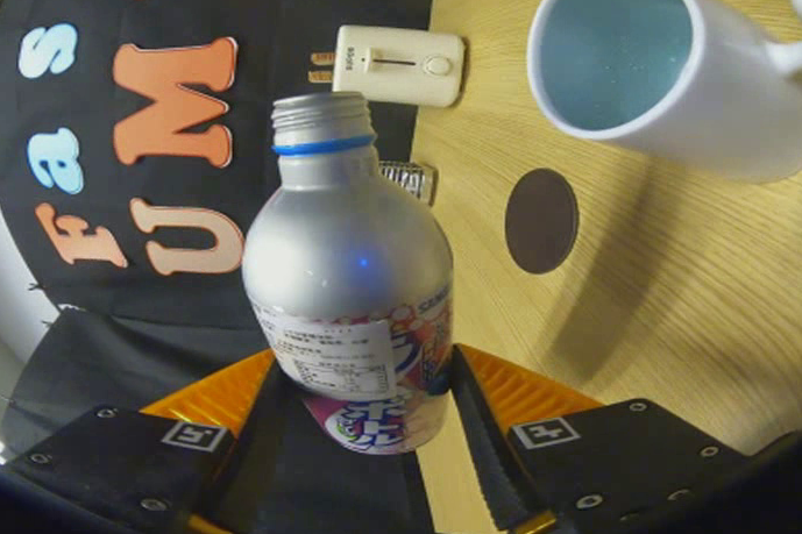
Input: Grasp planning: width of the silver metal bottle in cm? Roughly is fine.
Output: It's about 6 centimeters across.
Input: whats closer to the camera the silver metal bottle or the cream plug-in switch box
Output: The closer one is the silver metal bottle.
